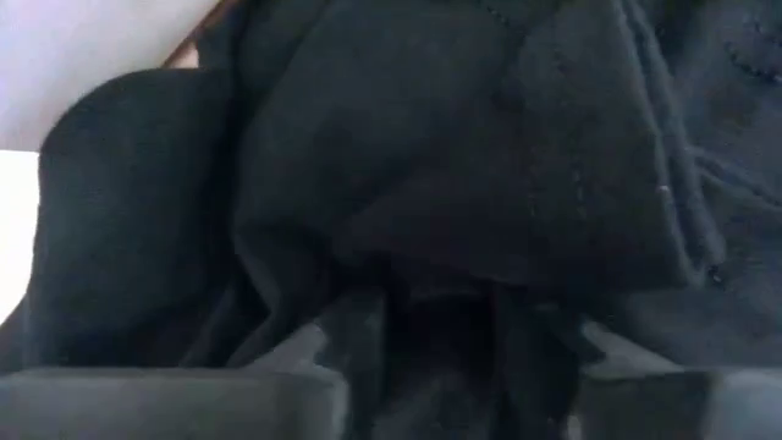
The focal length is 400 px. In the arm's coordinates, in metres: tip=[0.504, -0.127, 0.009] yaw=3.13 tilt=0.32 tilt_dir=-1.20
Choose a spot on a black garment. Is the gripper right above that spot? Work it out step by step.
Black garment: at (482, 158)
Spot straight below the gripper: (431, 288)
Offset right in the picture ≈ 0.011 m
Offset up in the picture ≈ 0.034 m
Picture right, in the arm's axes = (cos(yaw), sin(yaw)) = (cos(3.13), sin(3.13)) = (-1.000, 0.012)
Picture up, in the arm's axes = (-sin(yaw), cos(yaw)) = (-0.012, -1.000)
Move = offset right × picture right + offset up × picture up = 0.011 × (-1.000, 0.012) + 0.034 × (-0.012, -1.000) = (-0.011, -0.034) m
Target = tip + move = (0.504, -0.127) + (-0.011, -0.034) = (0.493, -0.161) m
Length of the move = √((-0.011)² + (-0.034)²) = 0.036 m
Lined up (within 0.02 m)? 0.036 ≥ 0.02, so no
